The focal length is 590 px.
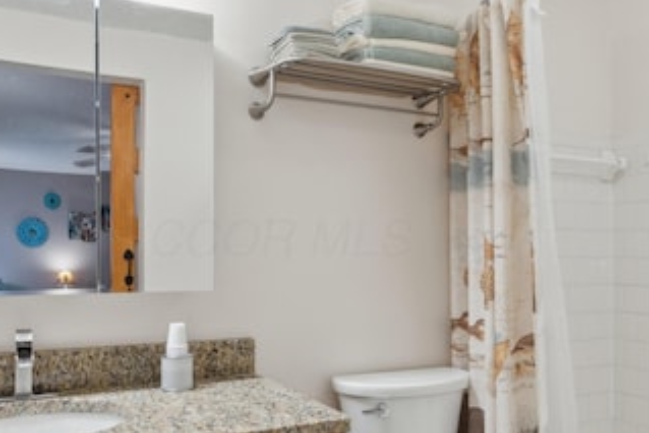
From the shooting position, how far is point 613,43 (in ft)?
8.15

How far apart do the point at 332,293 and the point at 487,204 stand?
1.78ft

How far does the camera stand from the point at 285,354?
68.6 inches

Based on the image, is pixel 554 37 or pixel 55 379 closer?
pixel 55 379

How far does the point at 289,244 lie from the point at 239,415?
0.65 meters

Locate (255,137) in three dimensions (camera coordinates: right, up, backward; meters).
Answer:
(-0.21, 0.23, -1.72)

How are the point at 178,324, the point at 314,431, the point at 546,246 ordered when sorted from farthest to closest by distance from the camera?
the point at 546,246 → the point at 178,324 → the point at 314,431

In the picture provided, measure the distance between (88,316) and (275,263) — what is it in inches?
21.7

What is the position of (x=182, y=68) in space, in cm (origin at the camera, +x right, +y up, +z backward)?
(-39, 40, -159)

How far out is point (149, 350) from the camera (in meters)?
1.51

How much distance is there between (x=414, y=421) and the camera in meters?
1.72

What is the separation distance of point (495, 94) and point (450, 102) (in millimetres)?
236

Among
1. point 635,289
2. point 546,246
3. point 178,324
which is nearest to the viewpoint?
point 178,324

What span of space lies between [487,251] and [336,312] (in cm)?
49

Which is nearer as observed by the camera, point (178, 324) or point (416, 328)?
point (178, 324)

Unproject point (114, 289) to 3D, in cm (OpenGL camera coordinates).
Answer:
(-55, -19, -147)

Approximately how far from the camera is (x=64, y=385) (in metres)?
1.41

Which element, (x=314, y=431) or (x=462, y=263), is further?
(x=462, y=263)

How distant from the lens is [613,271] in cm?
242

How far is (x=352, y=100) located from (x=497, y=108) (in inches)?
17.1

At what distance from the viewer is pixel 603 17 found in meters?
2.48

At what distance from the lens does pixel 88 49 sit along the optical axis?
1.48m

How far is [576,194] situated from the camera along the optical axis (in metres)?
2.37
